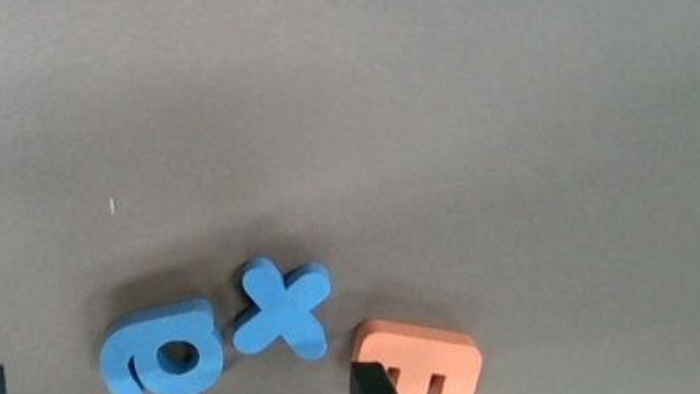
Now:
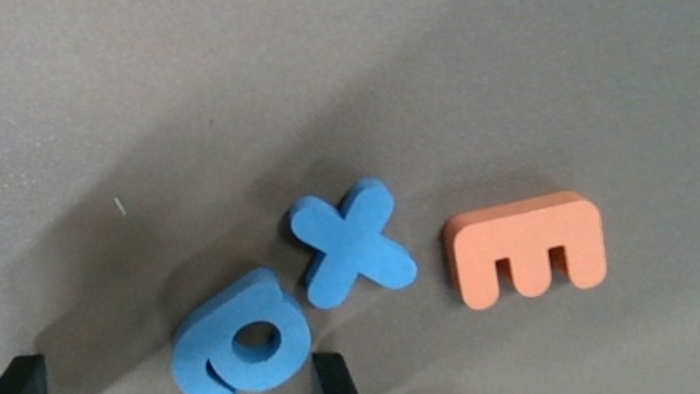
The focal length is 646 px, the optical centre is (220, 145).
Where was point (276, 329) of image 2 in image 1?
[197, 353]
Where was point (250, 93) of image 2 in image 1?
[253, 160]
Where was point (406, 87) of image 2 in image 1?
[376, 205]
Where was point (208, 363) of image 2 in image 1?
[132, 359]
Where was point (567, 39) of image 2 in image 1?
[513, 219]
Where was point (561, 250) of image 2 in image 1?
[442, 378]
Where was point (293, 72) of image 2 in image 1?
[294, 158]
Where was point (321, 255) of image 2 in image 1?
[256, 309]
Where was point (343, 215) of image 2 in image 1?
[287, 285]
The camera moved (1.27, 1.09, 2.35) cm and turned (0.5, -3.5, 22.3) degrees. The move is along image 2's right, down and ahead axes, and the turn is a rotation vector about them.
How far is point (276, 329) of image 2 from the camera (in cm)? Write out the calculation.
Match in image 1: (197, 353)
Lens distortion: small
With the camera's turn undone = (197, 353) rotated by (-0.5, 3.5, -22.3) degrees = (318, 345)
Shift in x = 318 - 276 = 42 px
Pixels from centre = 318 - 220 = 98 px
Depth = (focal length * move right - pixels from centre * move ahead) / shift = (646 * 1.27 - 98 * 2.35) / 42 = (820.42 - 230.3) / 42 = 590.12 / 42 = 14.1 cm
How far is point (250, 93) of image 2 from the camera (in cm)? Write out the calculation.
Match in image 1: (253, 160)
Lens distortion: small
With the camera's turn undone = (253, 160) rotated by (-0.5, 3.5, -22.3) degrees = (296, 144)
Shift in y = 144 - 93 = 51 px
Pixels from centre = 144 - 145 = -1 px
Depth = (focal length * move down - pixels from centre * move ahead) / shift = (646 * 1.09 - (-1) * 2.35) / 51 = (704.14 - (-2.35)) / 51 = 706.49 / 51 = 13.9 cm
